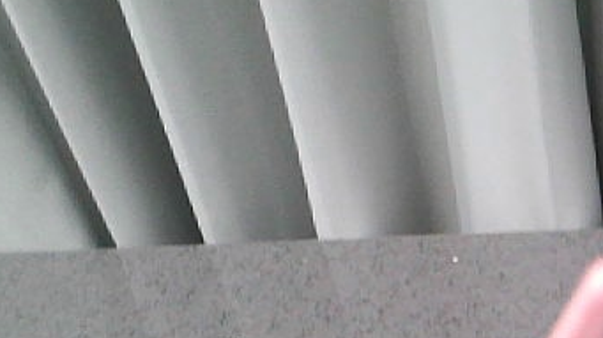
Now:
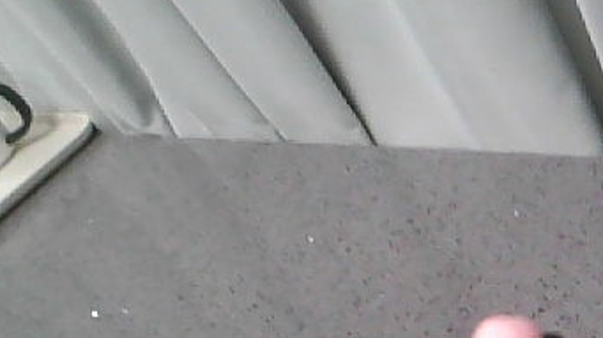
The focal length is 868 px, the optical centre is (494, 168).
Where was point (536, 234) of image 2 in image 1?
out of view
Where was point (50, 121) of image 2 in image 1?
out of view
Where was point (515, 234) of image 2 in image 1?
out of view
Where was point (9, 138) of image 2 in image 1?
out of view
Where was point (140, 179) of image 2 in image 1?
out of view
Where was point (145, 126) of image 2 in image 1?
out of view
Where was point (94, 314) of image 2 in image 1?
out of view
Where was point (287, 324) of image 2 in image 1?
out of view
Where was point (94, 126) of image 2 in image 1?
out of view
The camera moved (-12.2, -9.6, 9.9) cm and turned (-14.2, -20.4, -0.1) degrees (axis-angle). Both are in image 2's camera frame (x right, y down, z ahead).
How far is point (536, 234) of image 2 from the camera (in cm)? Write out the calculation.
Match in image 1: out of view, so can't triangulate
Depth by eye ~ 52.1 cm
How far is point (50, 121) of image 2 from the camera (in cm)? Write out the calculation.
Match in image 1: out of view, so can't triangulate
Depth by eye ~ 87.5 cm
